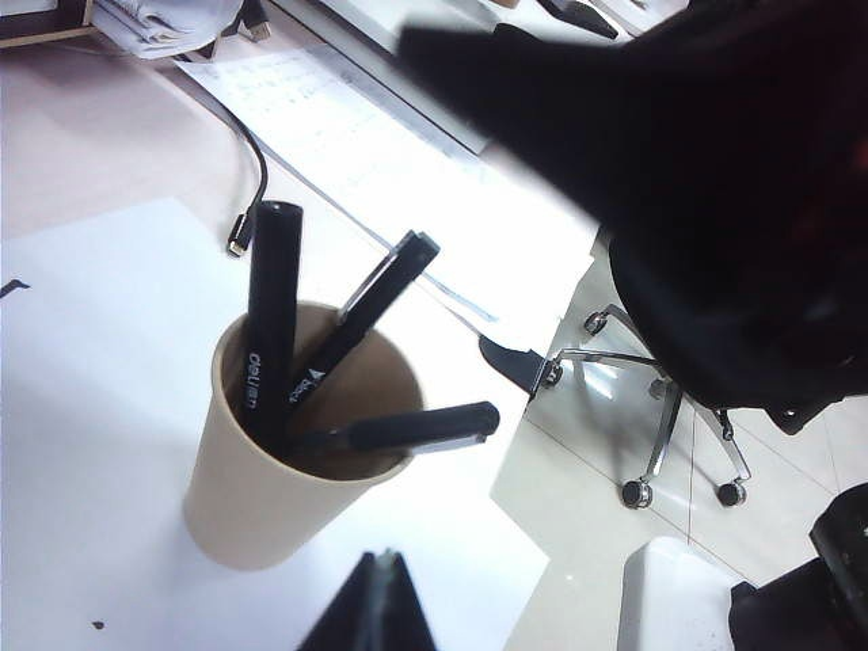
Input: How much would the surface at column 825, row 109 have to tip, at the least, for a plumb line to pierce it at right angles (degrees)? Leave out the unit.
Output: 83
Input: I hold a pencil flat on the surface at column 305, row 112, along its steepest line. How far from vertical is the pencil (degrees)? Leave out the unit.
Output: 90
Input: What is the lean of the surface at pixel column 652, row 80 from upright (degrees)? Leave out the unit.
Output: 19
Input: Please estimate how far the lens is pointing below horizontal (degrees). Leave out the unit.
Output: 39
